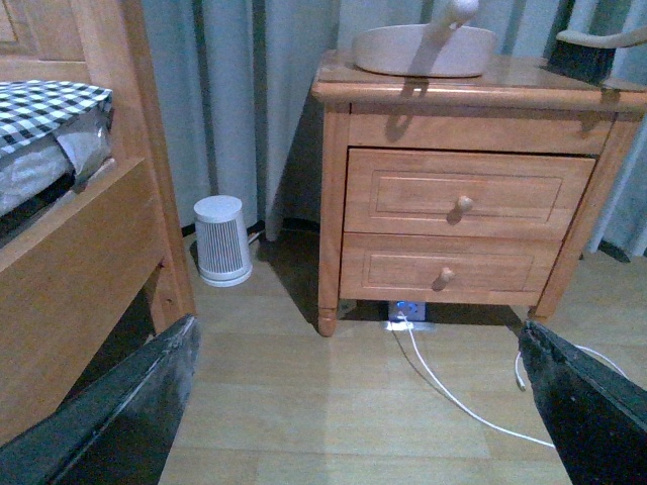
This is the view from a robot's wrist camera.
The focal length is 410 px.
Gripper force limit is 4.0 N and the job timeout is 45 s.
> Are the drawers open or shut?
The drawers are shut.
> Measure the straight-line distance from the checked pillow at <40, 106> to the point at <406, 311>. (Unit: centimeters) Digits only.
71.5
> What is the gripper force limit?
The gripper force limit is 4.0 N.
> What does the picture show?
It shows a room with a wooden drawer unit against blue-grey curtains, a small white ribbed bin, a wooden frame on the left holding checked fabric, and a white cable on the floor.
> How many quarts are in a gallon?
There are four quarts in a gallon.
